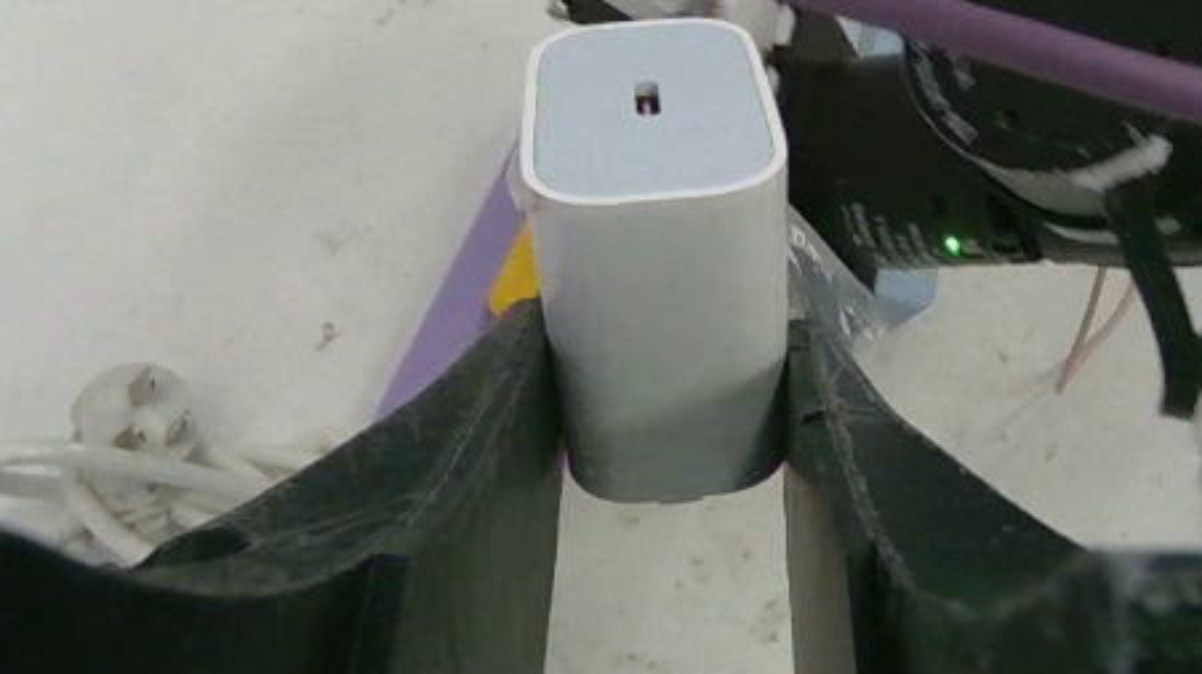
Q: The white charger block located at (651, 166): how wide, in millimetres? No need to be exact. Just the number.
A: 25
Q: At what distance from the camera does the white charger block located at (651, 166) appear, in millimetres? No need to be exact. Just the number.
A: 115
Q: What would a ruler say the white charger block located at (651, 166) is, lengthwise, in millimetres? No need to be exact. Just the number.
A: 55
